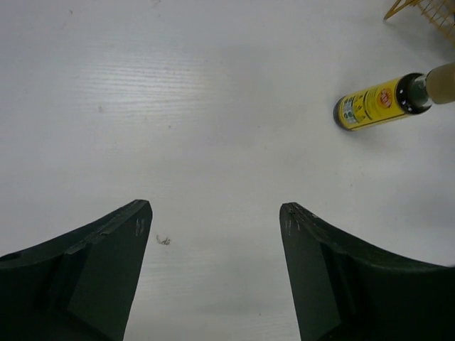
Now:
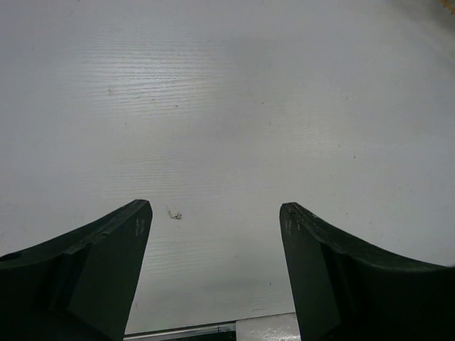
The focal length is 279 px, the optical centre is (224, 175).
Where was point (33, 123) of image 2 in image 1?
[17, 139]
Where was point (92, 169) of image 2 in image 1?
[78, 189]
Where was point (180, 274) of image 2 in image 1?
[166, 302]
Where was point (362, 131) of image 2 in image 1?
[360, 158]
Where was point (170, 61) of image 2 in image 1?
[164, 80]
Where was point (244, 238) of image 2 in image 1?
[235, 266]
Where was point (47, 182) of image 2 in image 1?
[29, 201]
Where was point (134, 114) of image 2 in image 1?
[124, 134]
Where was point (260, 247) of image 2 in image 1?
[251, 275]
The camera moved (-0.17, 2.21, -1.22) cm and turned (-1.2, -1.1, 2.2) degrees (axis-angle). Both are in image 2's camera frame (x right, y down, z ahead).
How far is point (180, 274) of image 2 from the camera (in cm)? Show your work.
Same point in image 1: (166, 302)
Lens distortion: small
Without the rotation = (166, 302) rotated by (1.2, 1.1, -2.2) degrees = (177, 297)
Disparity in y = 297 - 274 = 23 px
Pixels from centre = 297 - 175 = 122 px
Depth = (focal length * move down - pixels from centre * move ahead) / disparity = (279 * 2.21 - 122 * (-1.22)) / 23 = (616.59 - (-148.84)) / 23 = 765.43 / 23 = 33.3 cm
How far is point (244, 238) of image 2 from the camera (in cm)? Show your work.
Same point in image 1: (235, 266)
Lens distortion: small
Without the rotation = (235, 266) rotated by (1.2, 1.1, -2.2) degrees = (244, 259)
Disparity in y = 259 - 238 = 21 px
Pixels from centre = 259 - 175 = 84 px
Depth = (focal length * move down - pixels from centre * move ahead) / disparity = (279 * 2.21 - 84 * (-1.22)) / 21 = (616.59 - (-102.48)) / 21 = 719.07 / 21 = 34.2 cm
